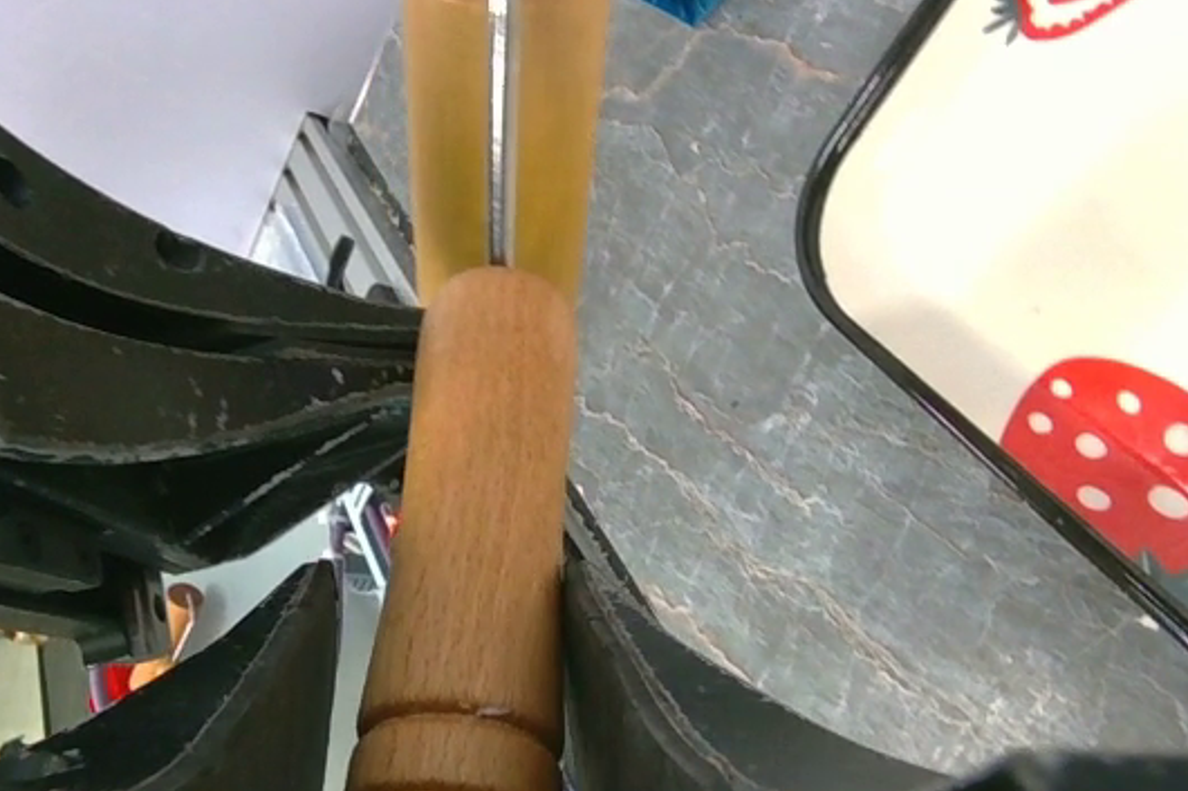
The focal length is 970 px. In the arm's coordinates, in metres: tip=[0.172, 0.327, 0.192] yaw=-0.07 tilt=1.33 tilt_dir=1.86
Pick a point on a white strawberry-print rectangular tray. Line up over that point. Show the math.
White strawberry-print rectangular tray: at (1106, 220)
Spot straight below the gripper: (1032, 636)
Gap right in the picture ≈ 0.036 m
Gap up in the picture ≈ 0.104 m
Picture right, in the arm's axes = (cos(yaw), sin(yaw)) = (cos(-0.07), sin(-0.07)) = (0.998, -0.070)
Picture up, in the arm's axes = (-sin(yaw), cos(yaw)) = (0.070, 0.998)
Move = gap right × picture right + gap up × picture up = 0.036 × (0.998, -0.070) + 0.104 × (0.070, 0.998) = (0.043, 0.101) m
Goal = tip + move = (0.172, 0.327) + (0.043, 0.101) = (0.215, 0.428) m
Length of the move = √(0.043² + 0.101²) = 0.110 m
Lined up to begin with (within 0.02 m)? 0.110 ≥ 0.02, so no
